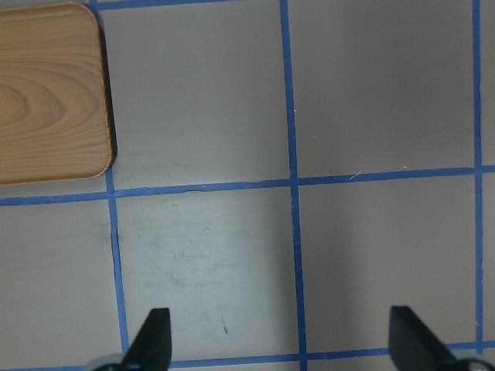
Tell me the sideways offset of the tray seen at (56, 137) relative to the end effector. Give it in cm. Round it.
left by 26 cm

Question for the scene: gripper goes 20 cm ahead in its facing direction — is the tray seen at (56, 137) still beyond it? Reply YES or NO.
YES

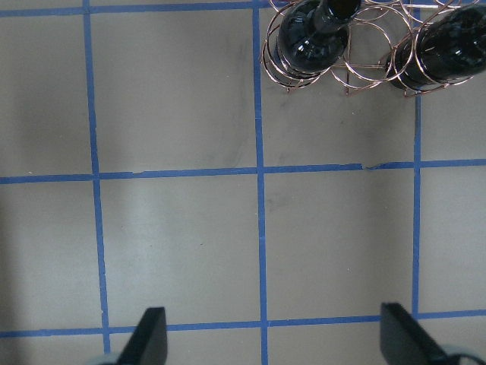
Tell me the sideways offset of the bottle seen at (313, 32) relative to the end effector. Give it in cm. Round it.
right by 5 cm

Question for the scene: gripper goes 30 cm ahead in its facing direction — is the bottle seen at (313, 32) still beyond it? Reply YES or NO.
NO

